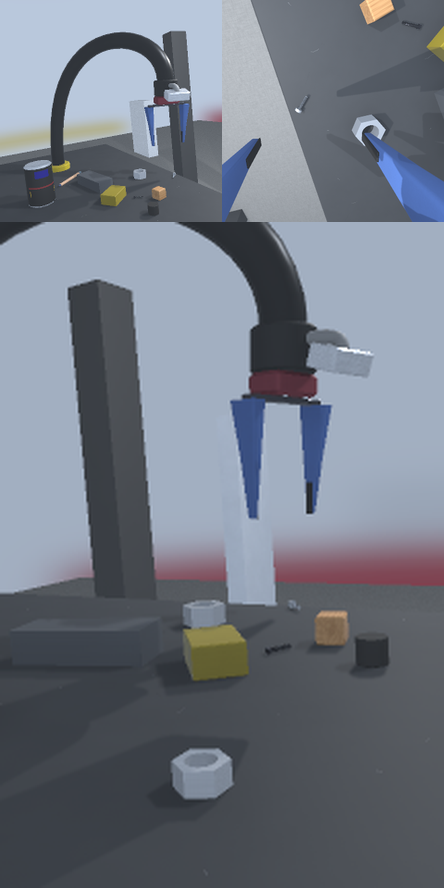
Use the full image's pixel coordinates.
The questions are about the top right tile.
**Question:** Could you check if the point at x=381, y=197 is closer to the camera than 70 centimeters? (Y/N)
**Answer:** Y

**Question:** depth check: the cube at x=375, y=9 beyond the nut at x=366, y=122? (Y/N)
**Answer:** N

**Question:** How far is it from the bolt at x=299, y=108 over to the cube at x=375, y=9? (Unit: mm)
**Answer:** roughly 152 millimeters

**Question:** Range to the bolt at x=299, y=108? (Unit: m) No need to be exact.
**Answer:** roughly 0.25 meters

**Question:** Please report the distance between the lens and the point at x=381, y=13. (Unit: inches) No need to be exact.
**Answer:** roughly 8 inches

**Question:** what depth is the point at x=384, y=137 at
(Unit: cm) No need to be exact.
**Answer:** roughly 29 centimeters

